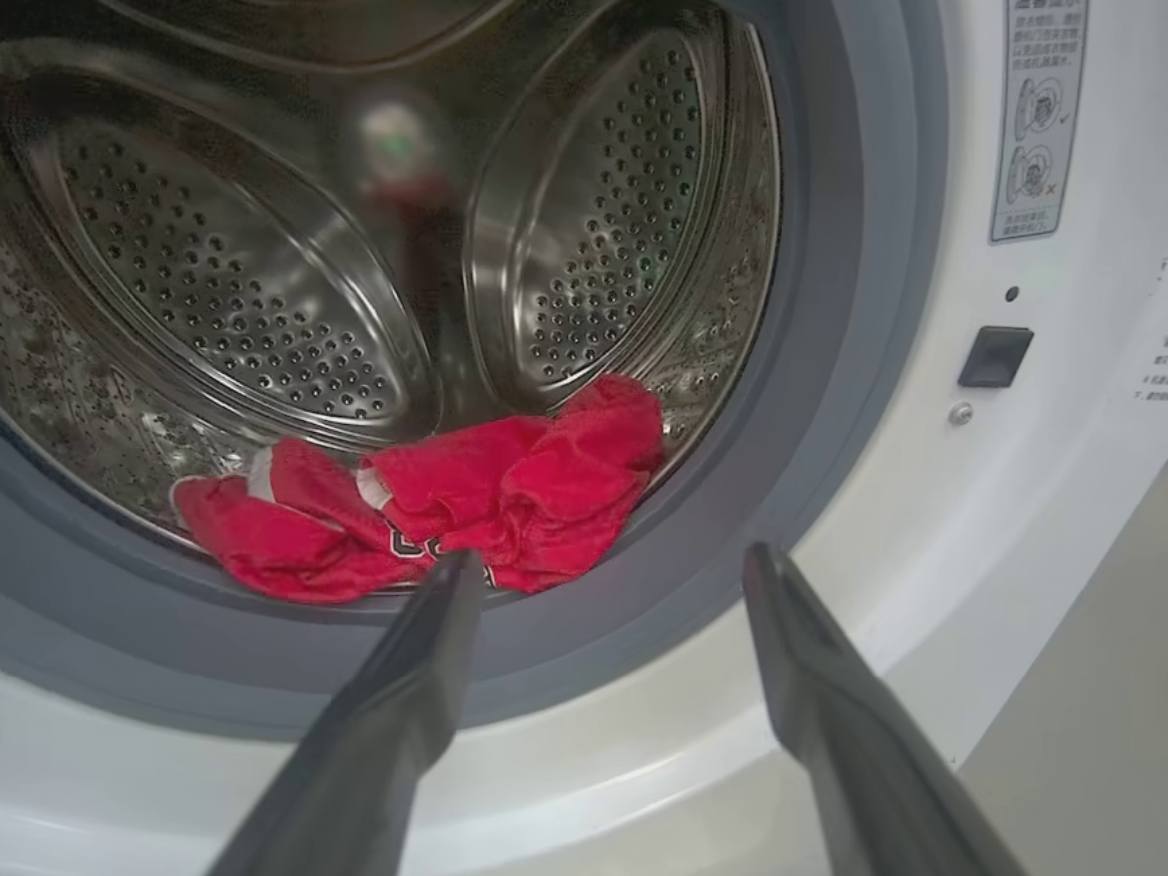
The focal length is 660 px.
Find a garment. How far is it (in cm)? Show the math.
Pixel: (518, 487)
Edges: (216, 555), (659, 465)
Span in the image = √((659 − 216)² + (555 − 465)²) = 452 px
True span ≈ 20.3 cm
Depth = focal length × true span / span in the image = 660 × 20.3 / 452 = 29.6 cm
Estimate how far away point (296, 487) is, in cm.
31.2
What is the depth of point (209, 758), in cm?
25.5
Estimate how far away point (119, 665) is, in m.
0.220
